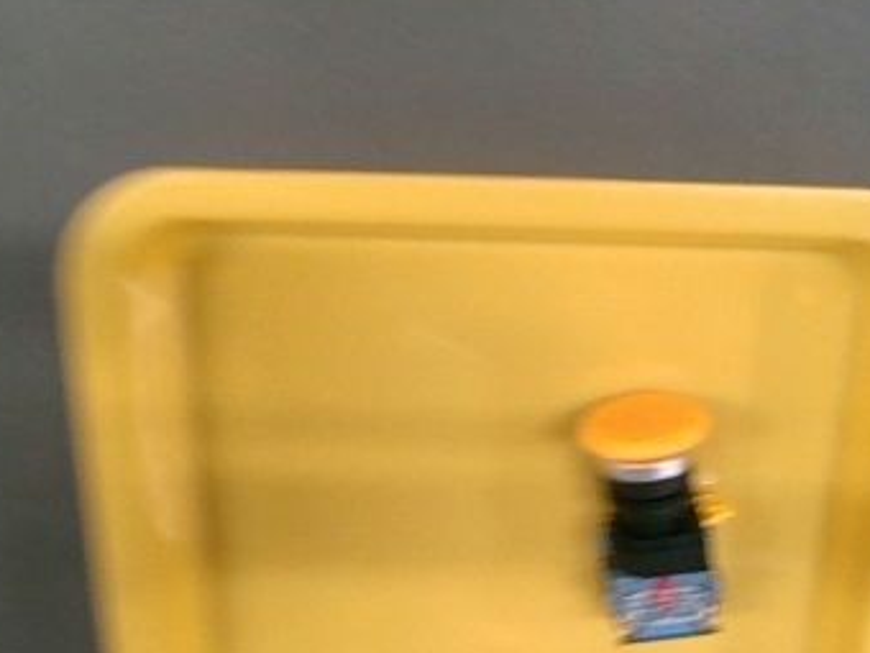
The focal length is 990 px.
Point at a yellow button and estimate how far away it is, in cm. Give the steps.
Position in the image: (633, 428)
Edge pixels: (577, 427), (710, 427)
Apparent size = 710 - 577 = 133 px
Physical size: about 4.1 cm
Depth = focal length * physical size / apparent size = 990 * 4.1 / 133 = 30.5 cm
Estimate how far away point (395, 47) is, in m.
0.295
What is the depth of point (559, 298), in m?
0.316
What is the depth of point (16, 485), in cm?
35.3
